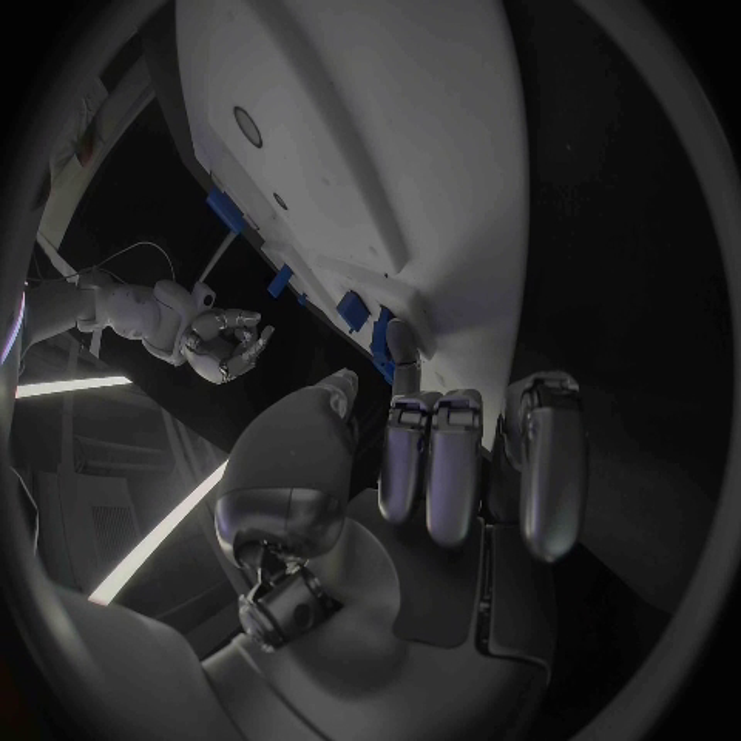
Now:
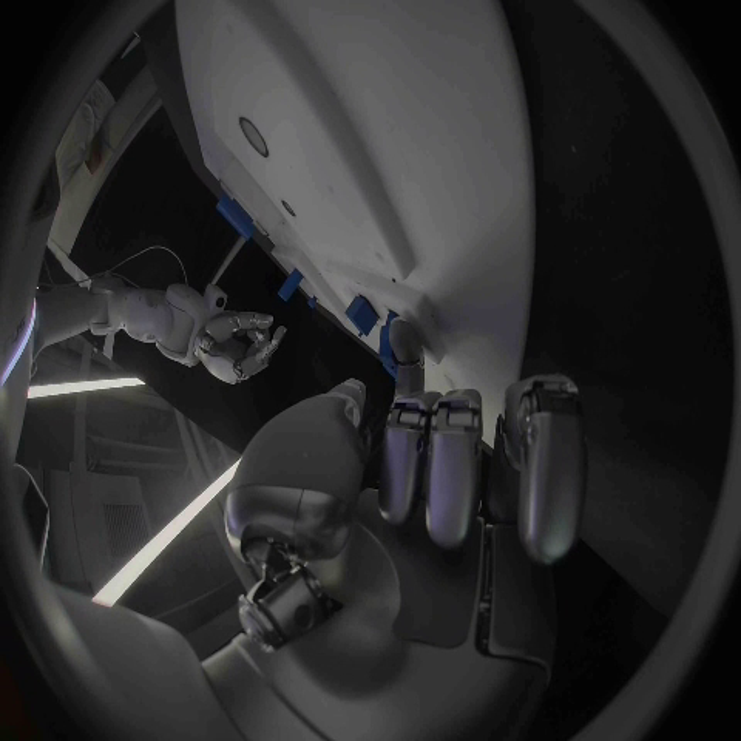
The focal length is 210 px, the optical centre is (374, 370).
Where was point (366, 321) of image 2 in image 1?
[357, 318]
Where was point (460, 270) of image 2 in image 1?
[454, 265]
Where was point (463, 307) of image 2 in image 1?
[456, 303]
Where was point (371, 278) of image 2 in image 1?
[363, 273]
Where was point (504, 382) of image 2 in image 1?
[496, 380]
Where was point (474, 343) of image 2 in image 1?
[466, 339]
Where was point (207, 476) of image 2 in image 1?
[195, 477]
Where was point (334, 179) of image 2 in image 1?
[329, 171]
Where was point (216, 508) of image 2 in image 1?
[205, 510]
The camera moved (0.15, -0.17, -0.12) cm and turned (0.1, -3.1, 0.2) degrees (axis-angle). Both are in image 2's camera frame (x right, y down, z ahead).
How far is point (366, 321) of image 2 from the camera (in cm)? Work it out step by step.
In image 1: (357, 318)
Lens distortion: too large to triangulate
Depth: about 16.1 cm
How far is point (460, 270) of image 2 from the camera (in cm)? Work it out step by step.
In image 1: (454, 265)
Lens distortion: too large to triangulate
Depth: about 7.4 cm
